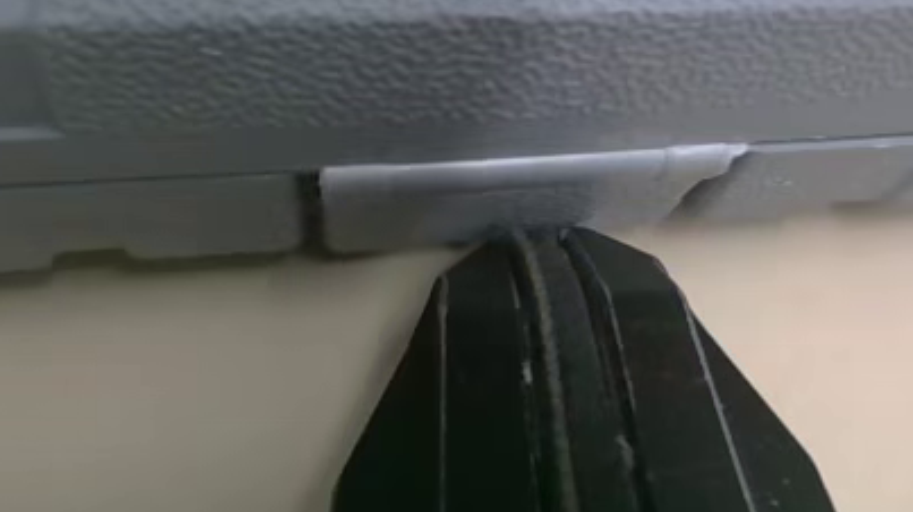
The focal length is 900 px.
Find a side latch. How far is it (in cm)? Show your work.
Location: (522, 193)
Endpoints: (317, 212), (692, 190)
Size in the image = sqrt((692 - 317)^2 + (212 - 190)^2) = 376 px
True size: about 3.7 cm
Distance from the camera = focal length * true size / size in the image = 900 * 3.7 / 376 = 8.9 cm
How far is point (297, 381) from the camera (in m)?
0.092
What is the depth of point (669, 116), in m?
0.079
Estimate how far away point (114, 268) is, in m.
0.095
